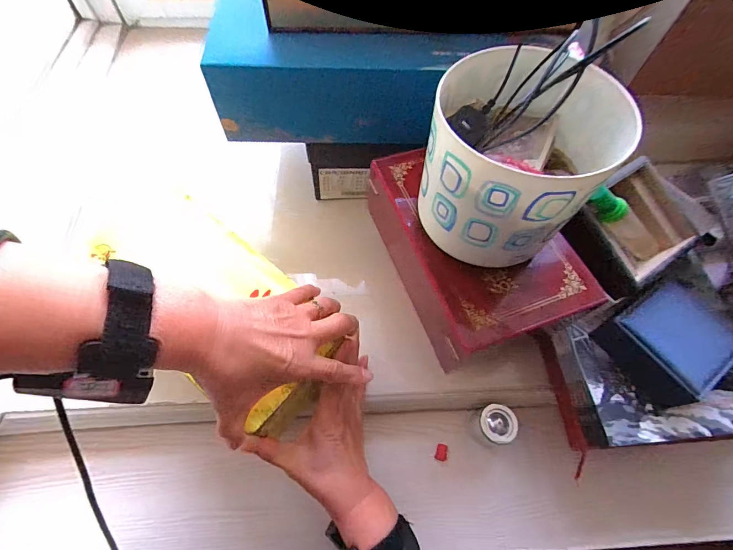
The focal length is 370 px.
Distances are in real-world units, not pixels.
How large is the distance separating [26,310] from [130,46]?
0.75m

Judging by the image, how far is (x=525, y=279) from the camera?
0.32 metres

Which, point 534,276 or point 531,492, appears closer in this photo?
point 534,276

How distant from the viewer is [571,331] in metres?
0.38

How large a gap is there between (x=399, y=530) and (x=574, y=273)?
0.936ft

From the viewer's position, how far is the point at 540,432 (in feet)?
1.36

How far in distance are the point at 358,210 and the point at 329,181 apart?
59 millimetres

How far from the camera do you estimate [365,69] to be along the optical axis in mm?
356

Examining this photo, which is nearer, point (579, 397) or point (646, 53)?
point (579, 397)

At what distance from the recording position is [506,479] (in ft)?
1.39

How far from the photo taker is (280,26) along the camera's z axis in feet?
1.20

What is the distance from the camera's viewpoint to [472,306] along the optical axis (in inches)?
12.22

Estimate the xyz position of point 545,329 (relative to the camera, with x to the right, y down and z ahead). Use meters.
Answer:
(0.206, 0.063, 0.420)

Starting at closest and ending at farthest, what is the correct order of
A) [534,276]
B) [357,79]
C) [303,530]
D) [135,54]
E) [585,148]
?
[585,148]
[534,276]
[357,79]
[303,530]
[135,54]

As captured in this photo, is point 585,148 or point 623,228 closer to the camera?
point 585,148

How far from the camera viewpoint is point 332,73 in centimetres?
35.9

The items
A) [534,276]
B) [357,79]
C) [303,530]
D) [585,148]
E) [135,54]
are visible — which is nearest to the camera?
[585,148]

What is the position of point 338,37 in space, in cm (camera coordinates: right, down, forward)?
(-2.9, -24.0, 36.9)

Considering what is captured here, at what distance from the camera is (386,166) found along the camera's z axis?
1.254ft

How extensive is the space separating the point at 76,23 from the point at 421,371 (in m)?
0.84

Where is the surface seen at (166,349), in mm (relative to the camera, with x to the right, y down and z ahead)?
(-115, 43, 210)

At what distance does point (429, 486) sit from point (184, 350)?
1.129ft

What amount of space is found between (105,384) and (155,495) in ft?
0.88
